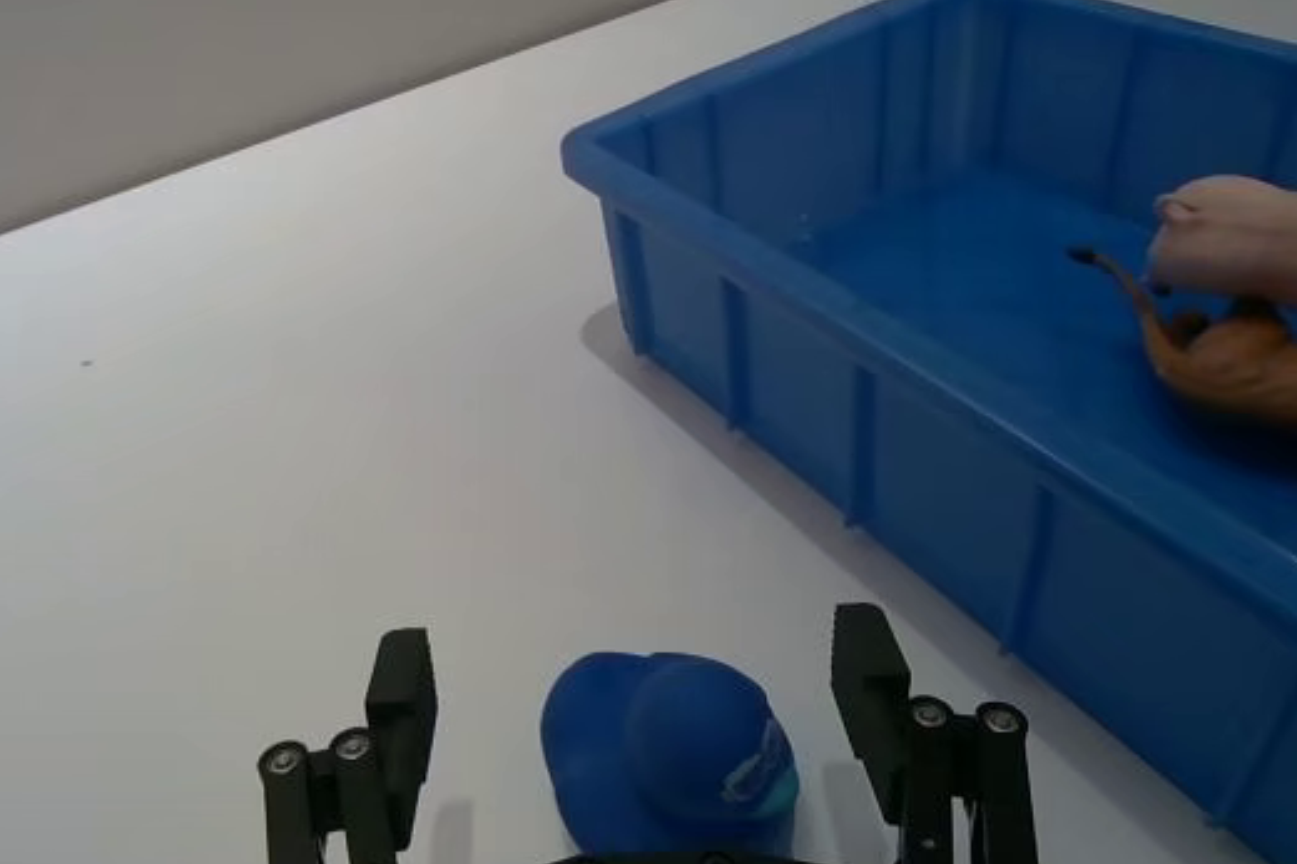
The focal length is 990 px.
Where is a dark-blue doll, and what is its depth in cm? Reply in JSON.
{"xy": [668, 748], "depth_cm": 17.2}
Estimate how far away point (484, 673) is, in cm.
21.8
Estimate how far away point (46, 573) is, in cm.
25.9
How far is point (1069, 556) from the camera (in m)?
0.180
